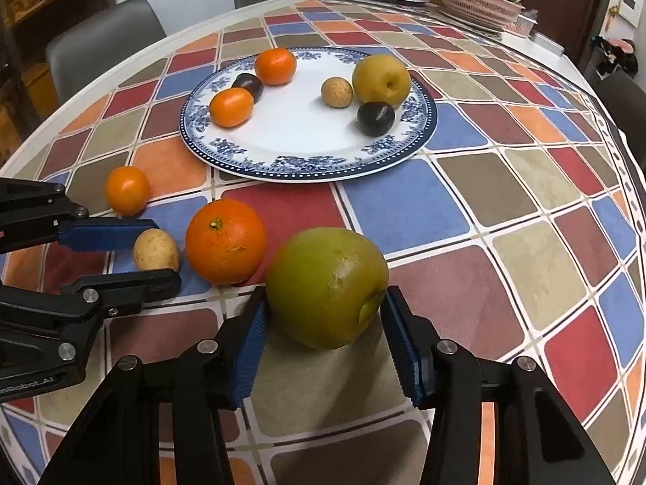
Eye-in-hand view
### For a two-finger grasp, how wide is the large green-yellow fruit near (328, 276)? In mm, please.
Just about 44 mm.

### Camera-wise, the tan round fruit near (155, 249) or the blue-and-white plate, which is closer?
The tan round fruit is nearer the lens.

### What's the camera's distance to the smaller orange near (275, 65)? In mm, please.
The smaller orange near (275, 65) sits about 226 mm away.

